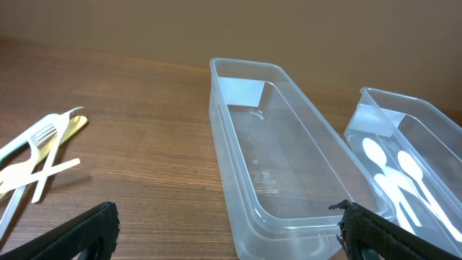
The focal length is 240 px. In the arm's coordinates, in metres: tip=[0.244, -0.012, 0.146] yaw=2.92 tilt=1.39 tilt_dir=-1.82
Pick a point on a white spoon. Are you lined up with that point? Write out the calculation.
White spoon: pixel (372, 149)
Going straight down, the gripper lands: below the image
Offset right in the image: about 0.295 m
Offset up in the image: about 0.271 m
Image right, in the arm's axes = (cos(yaw), sin(yaw)) = (cos(2.92), sin(2.92)) = (-0.976, 0.220)
Image up, in the arm's axes = (-sin(yaw), cos(yaw)) = (-0.220, -0.976)
Move = offset right * image right + offset up * image up = 0.295 * (-0.976, 0.220) + 0.271 * (-0.220, -0.976) = (-0.348, -0.200) m
Target = tip + move = (0.244, -0.012) + (-0.348, -0.200) = (-0.104, -0.212) m
Length of the move = sqrt((-0.348)^2 + (-0.200)^2) = 0.401 m
Lined up (within 0.02 m)? 0.401 >= 0.02, so no
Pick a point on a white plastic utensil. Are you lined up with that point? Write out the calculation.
White plastic utensil: pixel (408, 165)
Going straight down, the gripper lands: below the image
Offset right in the image: about 0.330 m
Offset up in the image: about 0.226 m
Image right, in the arm's axes = (cos(yaw), sin(yaw)) = (cos(2.92), sin(2.92)) = (-0.976, 0.220)
Image up, in the arm's axes = (-sin(yaw), cos(yaw)) = (-0.220, -0.976)
Move = offset right * image right + offset up * image up = 0.330 * (-0.976, 0.220) + 0.226 * (-0.220, -0.976) = (-0.372, -0.148) m
Target = tip + move = (0.244, -0.012) + (-0.372, -0.148) = (-0.128, -0.160) m
Length of the move = sqrt((-0.372)^2 + (-0.148)^2) = 0.400 m
Lined up (within 0.02 m)? 0.400 >= 0.02, so no
